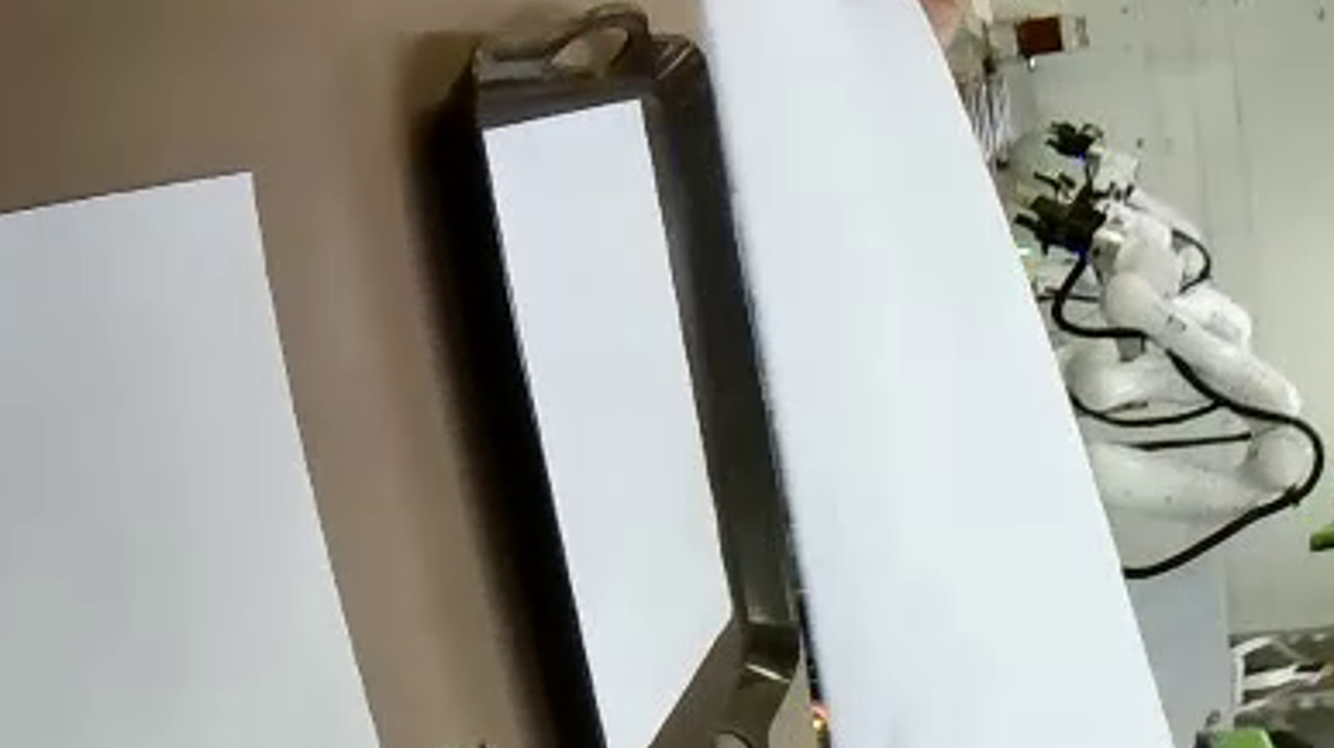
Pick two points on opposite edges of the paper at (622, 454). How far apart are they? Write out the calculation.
Physical size: about 30.0 cm
Edges: (561, 114), (669, 711)
Size in the image = sqrt((669 - 561)^2 + (711 - 114)^2) = 607 px
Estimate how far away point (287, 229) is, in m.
0.366
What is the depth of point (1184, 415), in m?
2.259
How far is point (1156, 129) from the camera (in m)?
4.945
